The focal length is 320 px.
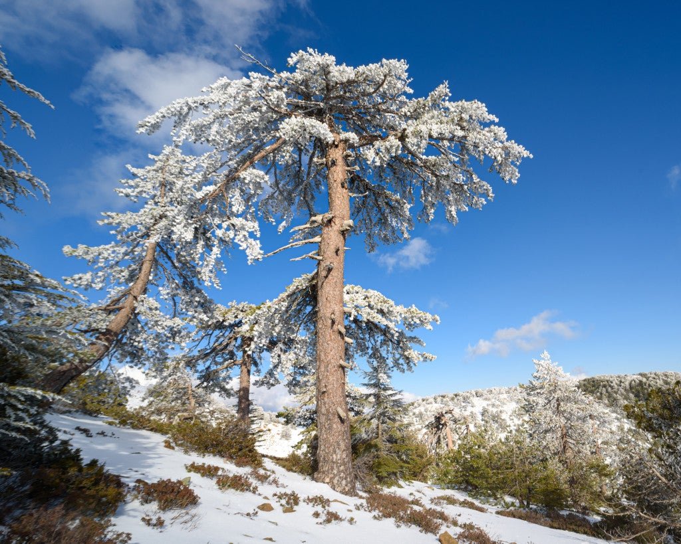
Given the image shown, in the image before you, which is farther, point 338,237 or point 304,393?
point 304,393

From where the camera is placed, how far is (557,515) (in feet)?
45.2

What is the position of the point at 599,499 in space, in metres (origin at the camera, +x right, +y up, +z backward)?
(10.61, -9.31, -13.19)

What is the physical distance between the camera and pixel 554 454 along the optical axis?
62.6 feet

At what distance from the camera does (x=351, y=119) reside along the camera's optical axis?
33.3ft

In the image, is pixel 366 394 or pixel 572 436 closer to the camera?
pixel 366 394

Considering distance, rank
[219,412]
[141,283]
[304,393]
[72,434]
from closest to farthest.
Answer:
[72,434] → [141,283] → [304,393] → [219,412]

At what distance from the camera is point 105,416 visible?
1055 cm

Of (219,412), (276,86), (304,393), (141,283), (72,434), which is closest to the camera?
(72,434)

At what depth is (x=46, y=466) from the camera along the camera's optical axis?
386cm

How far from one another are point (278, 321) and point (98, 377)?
6003mm

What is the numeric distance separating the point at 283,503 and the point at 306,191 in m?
8.95

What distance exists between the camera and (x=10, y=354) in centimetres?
340

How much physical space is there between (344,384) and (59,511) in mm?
5339

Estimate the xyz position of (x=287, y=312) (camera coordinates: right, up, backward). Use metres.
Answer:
(-1.55, -1.19, -9.44)

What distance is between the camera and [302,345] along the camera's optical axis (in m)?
10.0

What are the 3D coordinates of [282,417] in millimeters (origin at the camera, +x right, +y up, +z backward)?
(-2392, -6057, -13391)

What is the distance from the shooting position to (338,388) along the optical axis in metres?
7.38

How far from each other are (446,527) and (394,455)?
565 centimetres

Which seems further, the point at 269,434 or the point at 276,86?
the point at 269,434

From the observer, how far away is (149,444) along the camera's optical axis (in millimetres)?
7375

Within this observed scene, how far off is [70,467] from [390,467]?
1010 cm

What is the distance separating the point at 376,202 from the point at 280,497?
28.3 feet
